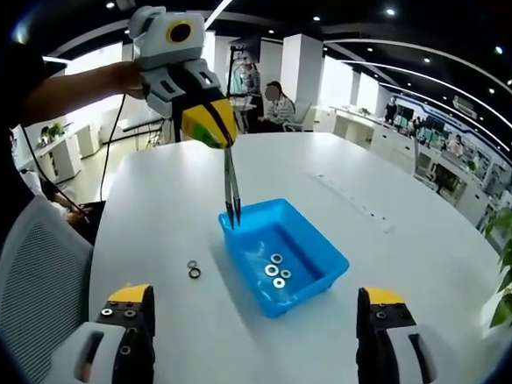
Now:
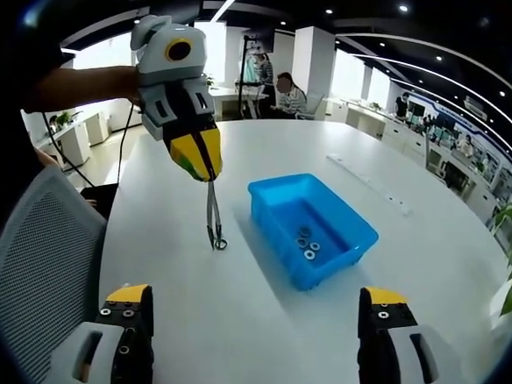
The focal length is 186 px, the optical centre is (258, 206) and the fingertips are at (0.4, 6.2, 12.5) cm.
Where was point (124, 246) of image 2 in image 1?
[111, 269]
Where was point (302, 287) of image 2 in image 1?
[271, 316]
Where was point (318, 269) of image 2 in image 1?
[287, 298]
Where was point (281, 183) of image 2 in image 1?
[253, 211]
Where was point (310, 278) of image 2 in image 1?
[279, 308]
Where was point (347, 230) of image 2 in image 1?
[319, 256]
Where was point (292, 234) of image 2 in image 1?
[262, 262]
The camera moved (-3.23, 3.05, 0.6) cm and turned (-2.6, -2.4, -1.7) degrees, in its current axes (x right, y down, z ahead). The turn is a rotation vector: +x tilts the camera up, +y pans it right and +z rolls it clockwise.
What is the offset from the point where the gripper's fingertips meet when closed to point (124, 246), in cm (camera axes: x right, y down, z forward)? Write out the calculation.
In image 1: (111, 269)
Lens distortion: too large to triangulate
Depth ≈ 22.1 cm
Right of the camera ≈ -20.1 cm
Down from the camera ≈ 6.1 cm
Offset = (right, down, depth) − fingertips = (-20.1, 6.1, 22.1) − (0.4, 6.2, 12.5) = (-20.5, -0.1, 9.6) cm
Would closing now pinch that exact spot? no
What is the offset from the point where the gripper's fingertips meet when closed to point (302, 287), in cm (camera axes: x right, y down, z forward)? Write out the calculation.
In image 1: (271, 316)
Lens distortion: too large to triangulate
Depth ≈ 19.1 cm
Right of the camera ≈ 5.1 cm
Down from the camera ≈ 9.1 cm
Offset = (right, down, depth) − fingertips = (5.1, 9.1, 19.1) − (0.4, 6.2, 12.5) = (4.7, 2.9, 6.6) cm
Would closing now pinch that exact spot? no
